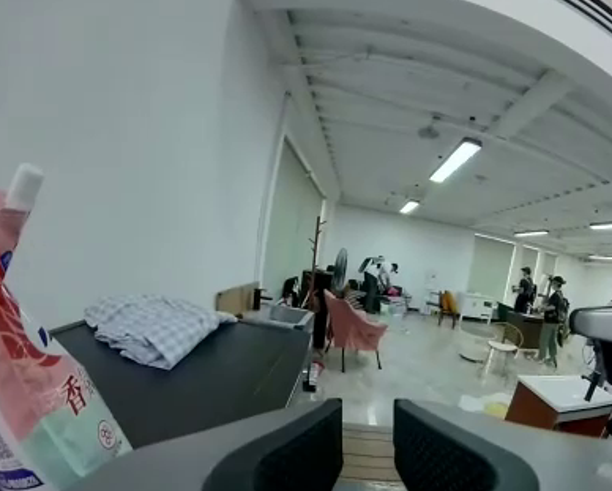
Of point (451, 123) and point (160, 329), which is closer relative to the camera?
point (160, 329)

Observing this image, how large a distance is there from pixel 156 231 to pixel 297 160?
8.379 feet

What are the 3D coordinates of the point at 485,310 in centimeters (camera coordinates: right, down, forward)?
(361.6, 123.9, 383.3)

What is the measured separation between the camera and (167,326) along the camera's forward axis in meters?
0.396

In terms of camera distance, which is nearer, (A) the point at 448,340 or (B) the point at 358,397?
(B) the point at 358,397

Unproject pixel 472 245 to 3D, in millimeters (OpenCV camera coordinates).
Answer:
(3299, -106, 4055)

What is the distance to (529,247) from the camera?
11.871 feet

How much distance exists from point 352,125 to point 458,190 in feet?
7.600

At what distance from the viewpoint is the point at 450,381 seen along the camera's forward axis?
2.181 metres

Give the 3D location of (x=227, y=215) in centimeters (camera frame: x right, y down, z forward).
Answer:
(-49.0, -19.2, 153.7)

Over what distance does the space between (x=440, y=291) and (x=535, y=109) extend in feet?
12.444

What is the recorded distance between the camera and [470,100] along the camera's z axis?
1637 millimetres

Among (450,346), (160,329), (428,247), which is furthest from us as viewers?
(428,247)

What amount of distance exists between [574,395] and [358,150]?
3.614m

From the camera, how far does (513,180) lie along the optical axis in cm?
260.9

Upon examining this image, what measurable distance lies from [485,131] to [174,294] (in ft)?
9.457

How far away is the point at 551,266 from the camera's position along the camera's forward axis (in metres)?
3.348

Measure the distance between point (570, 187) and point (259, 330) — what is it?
13.217ft

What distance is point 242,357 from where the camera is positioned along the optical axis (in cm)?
40.1

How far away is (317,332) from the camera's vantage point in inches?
112.47

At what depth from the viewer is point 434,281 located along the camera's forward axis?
4.300 meters

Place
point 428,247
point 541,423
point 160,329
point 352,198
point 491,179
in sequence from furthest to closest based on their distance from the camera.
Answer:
point 352,198
point 428,247
point 491,179
point 541,423
point 160,329

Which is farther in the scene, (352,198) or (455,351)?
(352,198)
